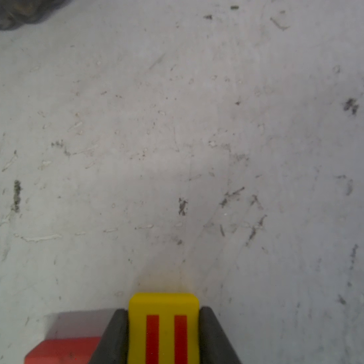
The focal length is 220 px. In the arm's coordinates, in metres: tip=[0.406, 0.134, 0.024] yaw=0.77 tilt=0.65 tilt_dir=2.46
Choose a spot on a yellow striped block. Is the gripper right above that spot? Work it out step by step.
Yellow striped block: pixel (164, 347)
Going straight down, the gripper lands at: (159, 319)
Gap right in the picture: about 0.002 m
Gap up in the picture: about -0.006 m
Picture right, in the arm's axes = (cos(yaw), sin(yaw)) = (cos(0.77), sin(0.77)) = (0.718, 0.696)
Picture up, in the arm's axes = (-sin(yaw), cos(yaw)) = (-0.696, 0.718)
Move = gap right * picture right + gap up * picture up = 0.002 * (0.718, 0.696) + (-0.006) * (-0.696, 0.718) = (0.006, -0.003) m
Goal = tip + move = (0.406, 0.134) + (0.006, -0.003) = (0.412, 0.131) m
Length of the move = sqrt(0.006^2 + (-0.003)^2) = 0.007 m
Lined up (within 0.02 m)? 0.007 < 0.02, so yes
